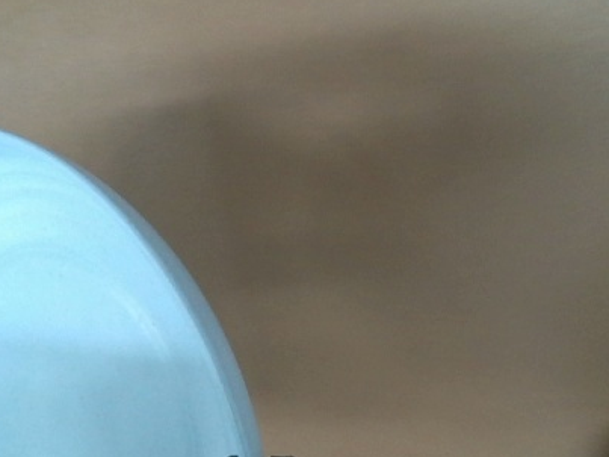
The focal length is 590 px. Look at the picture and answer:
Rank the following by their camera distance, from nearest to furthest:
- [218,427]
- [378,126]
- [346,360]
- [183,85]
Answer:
[218,427], [378,126], [183,85], [346,360]

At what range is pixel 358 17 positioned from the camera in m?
0.327

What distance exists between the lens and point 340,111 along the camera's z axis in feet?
1.134

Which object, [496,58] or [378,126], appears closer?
[496,58]

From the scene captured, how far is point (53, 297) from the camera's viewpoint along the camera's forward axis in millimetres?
192

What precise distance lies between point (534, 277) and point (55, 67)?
0.331 m

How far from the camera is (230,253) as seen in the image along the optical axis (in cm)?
39.5

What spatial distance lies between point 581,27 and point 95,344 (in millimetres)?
271

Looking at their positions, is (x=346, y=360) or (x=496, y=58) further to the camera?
(x=346, y=360)

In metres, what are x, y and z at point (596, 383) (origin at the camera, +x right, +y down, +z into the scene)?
(0.179, 0.095, 0.353)

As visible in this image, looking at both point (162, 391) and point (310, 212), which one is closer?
point (162, 391)

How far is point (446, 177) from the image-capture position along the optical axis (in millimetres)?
341

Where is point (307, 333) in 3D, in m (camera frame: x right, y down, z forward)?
(0.002, 0.072, 0.397)

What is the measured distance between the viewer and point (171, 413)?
179 mm

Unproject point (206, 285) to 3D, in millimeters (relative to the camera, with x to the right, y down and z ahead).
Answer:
(-69, 40, 408)

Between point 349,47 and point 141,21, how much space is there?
0.427ft

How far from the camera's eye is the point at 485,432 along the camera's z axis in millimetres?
383

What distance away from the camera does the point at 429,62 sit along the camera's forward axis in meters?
0.324

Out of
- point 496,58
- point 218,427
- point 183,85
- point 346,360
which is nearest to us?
point 218,427

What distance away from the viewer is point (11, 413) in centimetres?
21.2

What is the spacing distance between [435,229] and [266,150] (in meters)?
0.114

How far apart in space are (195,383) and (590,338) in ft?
0.877

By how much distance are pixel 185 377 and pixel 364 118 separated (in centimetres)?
21.3
